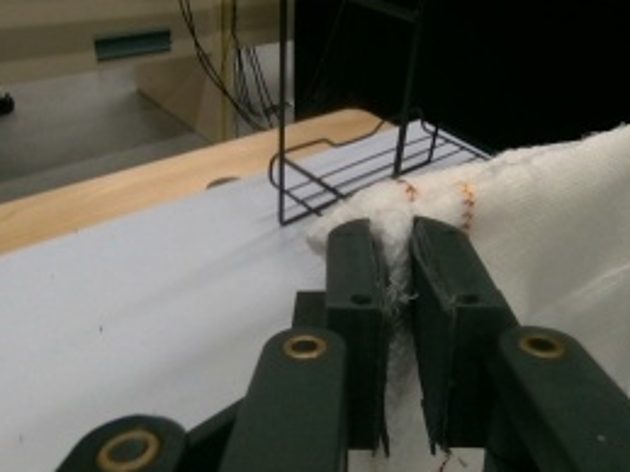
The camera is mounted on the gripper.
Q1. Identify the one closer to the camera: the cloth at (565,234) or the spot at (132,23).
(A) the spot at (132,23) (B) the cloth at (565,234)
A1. B

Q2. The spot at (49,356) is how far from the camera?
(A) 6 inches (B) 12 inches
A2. B

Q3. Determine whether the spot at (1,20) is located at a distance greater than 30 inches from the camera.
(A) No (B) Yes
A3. B

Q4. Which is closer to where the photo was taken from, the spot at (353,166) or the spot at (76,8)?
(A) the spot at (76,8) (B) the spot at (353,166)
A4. B

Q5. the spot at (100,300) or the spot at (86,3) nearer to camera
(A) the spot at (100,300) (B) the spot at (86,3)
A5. A

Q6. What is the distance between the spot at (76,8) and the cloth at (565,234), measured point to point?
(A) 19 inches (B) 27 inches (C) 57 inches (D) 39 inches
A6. C

